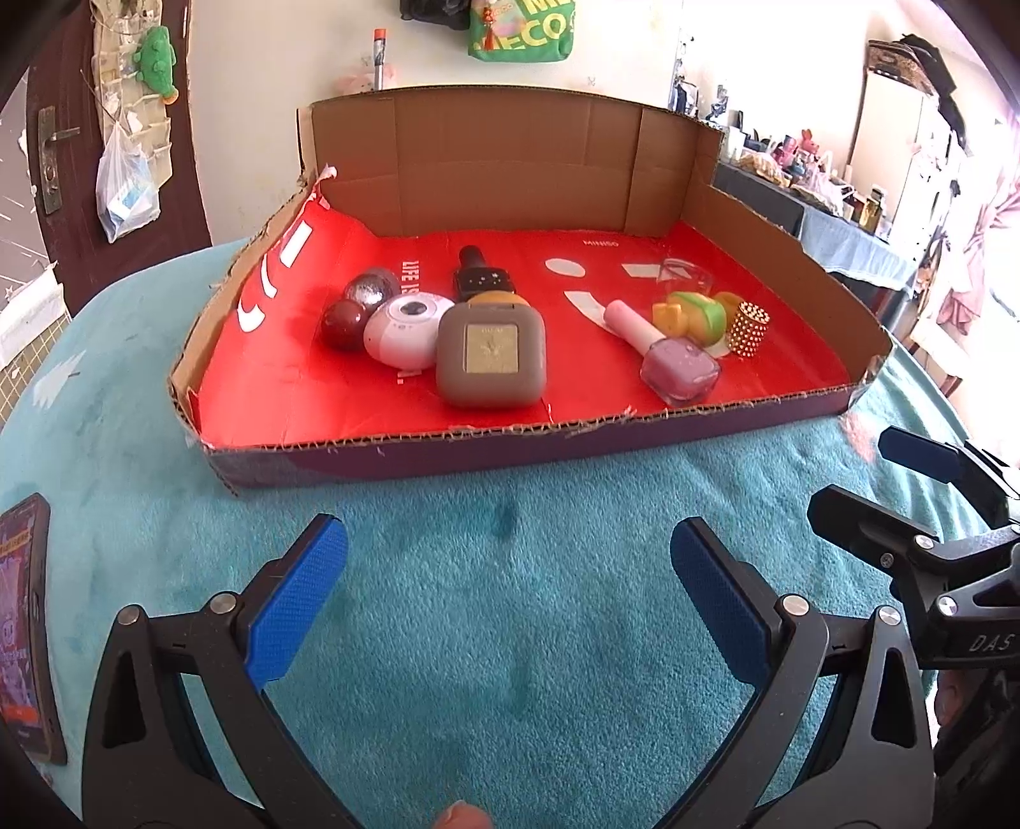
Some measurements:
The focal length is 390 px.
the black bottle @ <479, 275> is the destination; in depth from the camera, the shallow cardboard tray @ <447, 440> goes farther
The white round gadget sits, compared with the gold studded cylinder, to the left in the photo.
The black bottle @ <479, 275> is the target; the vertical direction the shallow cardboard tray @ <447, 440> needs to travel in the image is up.
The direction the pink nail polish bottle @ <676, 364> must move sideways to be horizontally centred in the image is left.
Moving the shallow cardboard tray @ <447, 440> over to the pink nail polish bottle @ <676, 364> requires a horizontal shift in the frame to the right.
